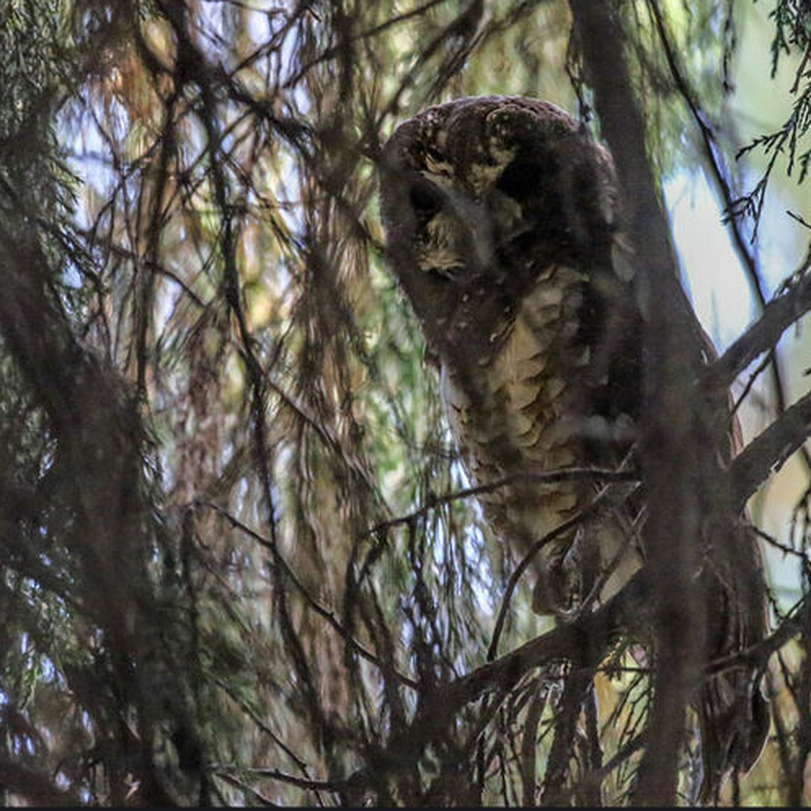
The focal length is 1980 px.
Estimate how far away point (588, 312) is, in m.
0.87
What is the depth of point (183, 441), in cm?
86.4
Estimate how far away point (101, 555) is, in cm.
67.4
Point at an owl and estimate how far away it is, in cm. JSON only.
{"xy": [557, 366], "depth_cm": 87.0}
